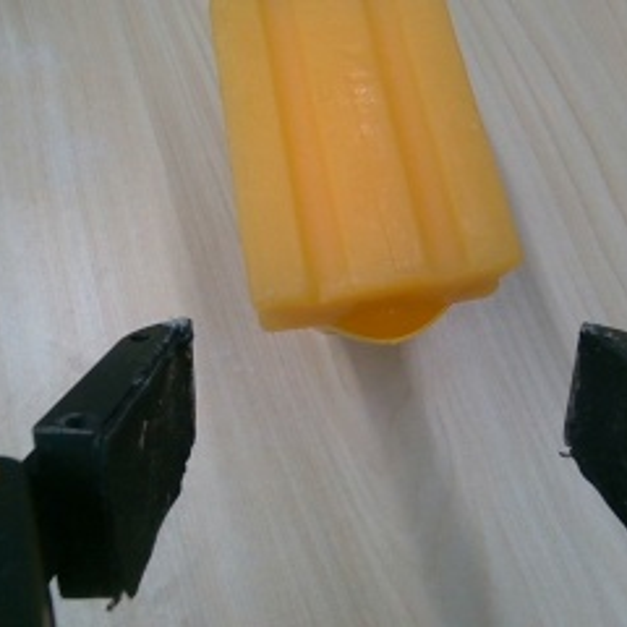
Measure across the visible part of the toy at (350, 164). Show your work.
True size ≈ 7.0 cm
Edge pixels: (232, 182), (488, 145)
Apparent size = sqrt((488 - 232)^2 + (182 - 145)^2) = 259 px
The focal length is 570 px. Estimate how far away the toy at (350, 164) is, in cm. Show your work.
Depth = focal length * true size / apparent size = 570 * 7.0 / 259 = 15.4 cm
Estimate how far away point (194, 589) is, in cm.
19.9
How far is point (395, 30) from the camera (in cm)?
16.6
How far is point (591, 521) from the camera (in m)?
0.21
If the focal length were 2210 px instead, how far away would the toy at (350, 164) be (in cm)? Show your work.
Depth = focal length * true size / apparent size = 2210 * 7.0 / 259 = 59.7 cm
